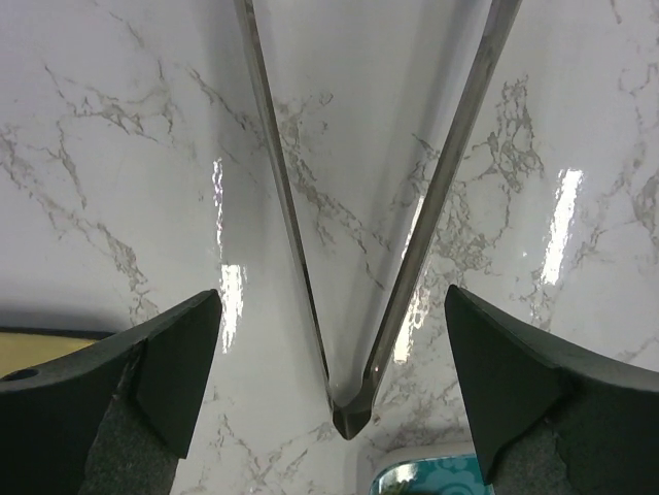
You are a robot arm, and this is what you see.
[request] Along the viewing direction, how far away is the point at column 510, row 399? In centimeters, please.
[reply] 9.6 centimeters.
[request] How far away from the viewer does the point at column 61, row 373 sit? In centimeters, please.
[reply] 7.4 centimeters.
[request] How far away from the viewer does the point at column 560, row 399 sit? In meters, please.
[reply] 0.074 meters.
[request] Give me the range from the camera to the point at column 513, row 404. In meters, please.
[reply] 0.094 meters.
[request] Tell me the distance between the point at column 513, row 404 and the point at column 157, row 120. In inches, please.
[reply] 6.8 inches.
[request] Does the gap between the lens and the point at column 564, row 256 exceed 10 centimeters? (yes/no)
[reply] Yes.
